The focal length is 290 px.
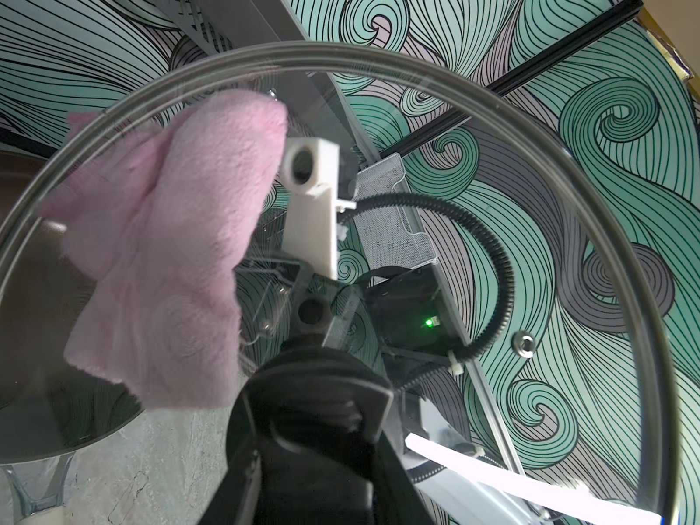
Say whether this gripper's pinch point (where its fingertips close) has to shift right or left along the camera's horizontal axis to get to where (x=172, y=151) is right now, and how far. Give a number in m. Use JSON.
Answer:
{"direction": "left", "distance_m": 0.071}

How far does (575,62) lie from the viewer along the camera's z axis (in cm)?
66.3

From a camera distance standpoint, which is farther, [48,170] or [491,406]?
[491,406]

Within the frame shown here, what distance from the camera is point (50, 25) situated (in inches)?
12.35

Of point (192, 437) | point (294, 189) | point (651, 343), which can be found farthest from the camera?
point (192, 437)

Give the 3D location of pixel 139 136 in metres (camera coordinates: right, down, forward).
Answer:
(-0.103, -0.057, 0.133)

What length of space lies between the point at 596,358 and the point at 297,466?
0.769 meters

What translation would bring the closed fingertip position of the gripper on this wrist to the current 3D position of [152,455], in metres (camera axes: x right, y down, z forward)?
(-0.265, 0.199, 0.280)

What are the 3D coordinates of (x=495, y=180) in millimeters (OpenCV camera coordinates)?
(329, -177, 727)

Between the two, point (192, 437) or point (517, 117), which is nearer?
point (517, 117)

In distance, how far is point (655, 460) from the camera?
0.138 m

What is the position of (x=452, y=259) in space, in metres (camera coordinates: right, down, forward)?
(0.241, -0.006, 0.745)

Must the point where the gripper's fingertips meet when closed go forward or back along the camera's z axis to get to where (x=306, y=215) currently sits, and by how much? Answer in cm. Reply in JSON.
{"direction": "forward", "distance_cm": 10.0}

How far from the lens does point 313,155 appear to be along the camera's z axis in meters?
0.179

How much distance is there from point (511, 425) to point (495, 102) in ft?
2.444

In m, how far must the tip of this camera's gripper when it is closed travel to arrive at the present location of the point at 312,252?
0.121

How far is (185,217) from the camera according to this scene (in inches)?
4.82

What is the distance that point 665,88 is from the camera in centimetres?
61.5

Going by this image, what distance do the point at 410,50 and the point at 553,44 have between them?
35.0 cm

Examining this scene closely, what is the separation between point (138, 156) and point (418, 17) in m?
0.534

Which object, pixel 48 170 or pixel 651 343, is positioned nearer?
pixel 48 170

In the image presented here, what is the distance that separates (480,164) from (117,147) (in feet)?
2.472

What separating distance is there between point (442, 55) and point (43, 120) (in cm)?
68.0

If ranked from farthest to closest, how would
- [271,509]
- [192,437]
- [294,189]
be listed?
[192,437]
[294,189]
[271,509]

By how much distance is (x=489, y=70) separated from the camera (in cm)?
68.2

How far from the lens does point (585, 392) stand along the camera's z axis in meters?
0.648

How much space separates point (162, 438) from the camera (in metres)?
0.394
